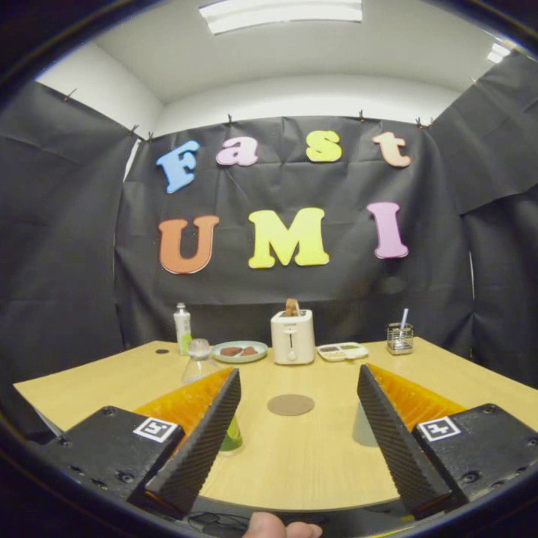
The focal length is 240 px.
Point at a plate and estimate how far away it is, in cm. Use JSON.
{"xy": [243, 344], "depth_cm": 88.6}
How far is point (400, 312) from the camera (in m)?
0.966
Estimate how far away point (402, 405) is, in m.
0.091
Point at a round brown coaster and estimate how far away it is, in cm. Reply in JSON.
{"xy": [290, 404], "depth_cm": 43.1}
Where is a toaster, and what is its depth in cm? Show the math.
Location: (293, 333)
Opposite edges: (271, 339), (313, 335)
Apparent size = √((313 - 271)² + (339 - 335)²) = 42 px
Real size ≈ 12.7 cm
Distance from the camera = focal length · real size / apparent size = 240 · 12.7 / 42 = 72.6 cm
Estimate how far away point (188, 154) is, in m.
1.090
